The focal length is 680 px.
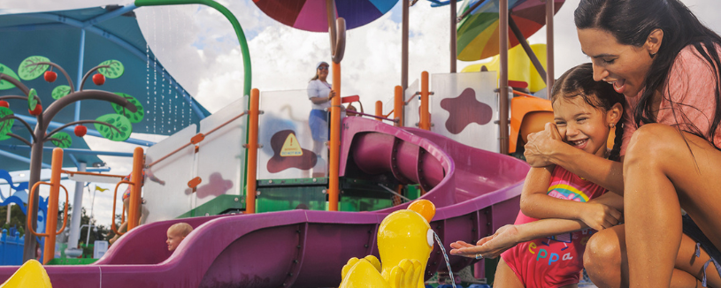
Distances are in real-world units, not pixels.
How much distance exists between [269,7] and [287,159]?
2862mm

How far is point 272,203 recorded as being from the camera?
926 cm

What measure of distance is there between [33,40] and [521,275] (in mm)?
33222

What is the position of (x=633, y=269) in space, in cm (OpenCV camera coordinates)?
(69, 32, 164)

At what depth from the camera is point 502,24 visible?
34.0ft

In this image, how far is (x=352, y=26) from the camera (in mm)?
11373

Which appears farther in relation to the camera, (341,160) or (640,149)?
(341,160)

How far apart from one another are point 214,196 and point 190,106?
105 ft

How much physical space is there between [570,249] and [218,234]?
3.86m

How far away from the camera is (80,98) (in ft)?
39.2

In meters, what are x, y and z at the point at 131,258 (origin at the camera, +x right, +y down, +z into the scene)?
(-1.96, 1.01, 6.38)

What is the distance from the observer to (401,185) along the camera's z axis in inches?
397

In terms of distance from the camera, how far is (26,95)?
14.7m

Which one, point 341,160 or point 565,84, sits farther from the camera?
point 341,160

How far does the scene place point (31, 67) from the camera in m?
16.4

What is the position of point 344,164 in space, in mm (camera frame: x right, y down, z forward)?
(-187, 287, 9485)

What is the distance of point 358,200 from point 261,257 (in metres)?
4.39

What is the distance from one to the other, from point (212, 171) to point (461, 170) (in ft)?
11.0

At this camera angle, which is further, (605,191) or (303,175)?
(303,175)

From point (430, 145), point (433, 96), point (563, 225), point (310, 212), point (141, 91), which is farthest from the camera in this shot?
point (141, 91)

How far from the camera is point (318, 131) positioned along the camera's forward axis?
926 centimetres

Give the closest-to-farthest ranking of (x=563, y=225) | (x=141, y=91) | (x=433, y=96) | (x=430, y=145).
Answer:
(x=563, y=225) → (x=430, y=145) → (x=433, y=96) → (x=141, y=91)

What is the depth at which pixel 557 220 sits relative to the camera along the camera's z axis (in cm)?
197
